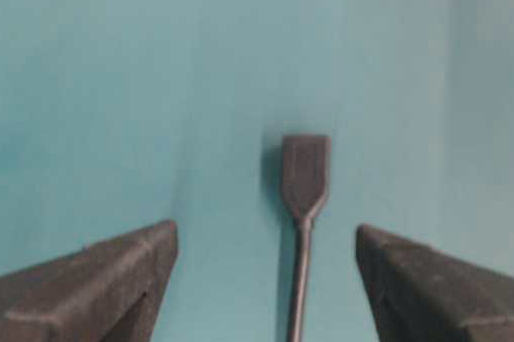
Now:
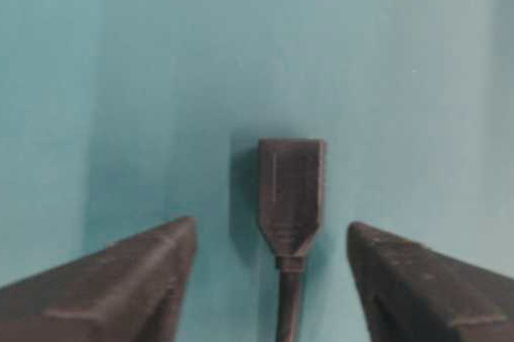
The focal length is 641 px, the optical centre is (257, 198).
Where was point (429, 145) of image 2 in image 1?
[406, 146]
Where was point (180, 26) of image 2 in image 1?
[227, 59]
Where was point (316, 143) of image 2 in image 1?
[323, 138]
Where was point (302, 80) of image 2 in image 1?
[313, 99]
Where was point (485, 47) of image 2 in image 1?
[444, 80]
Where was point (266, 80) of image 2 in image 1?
[287, 98]
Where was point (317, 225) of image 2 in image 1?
[325, 194]
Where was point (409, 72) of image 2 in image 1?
[390, 95]
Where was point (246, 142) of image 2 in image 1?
[272, 140]
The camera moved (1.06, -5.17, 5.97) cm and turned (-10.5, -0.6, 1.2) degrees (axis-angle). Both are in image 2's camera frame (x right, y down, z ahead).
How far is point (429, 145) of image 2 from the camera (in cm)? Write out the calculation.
In image 1: (406, 146)
Lens distortion: small
Corrected for the turn = (406, 146) rotated by (10.5, 0.6, -1.2) degrees = (416, 21)
Disparity in y = 21 - 145 = -124 px
Pixels from centre = 21 - 198 = -177 px
Depth = (focal length × move down - pixels from centre × move ahead) / disparity = (641 × (-5.17) - (-177) × 5.97) / (-124) = (-3313.97 - (-1056.69)) / (-124) = -2257.28 / (-124) = 18.2 cm
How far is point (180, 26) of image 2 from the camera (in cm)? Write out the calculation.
In image 1: (227, 59)
Lens distortion: small
Corrected for the turn = (227, 59) rotated by (10.5, 0.6, -1.2) degrees = (228, -70)
Disparity in y = -70 - 26 = -96 px
Pixels from centre = -70 - 198 = -268 px
Depth = (focal length × move down - pixels from centre × move ahead) / disparity = (641 × (-5.17) - (-268) × 5.97) / (-96) = (-3313.97 - (-1599.96)) / (-96) = -1714.01 / (-96) = 17.9 cm
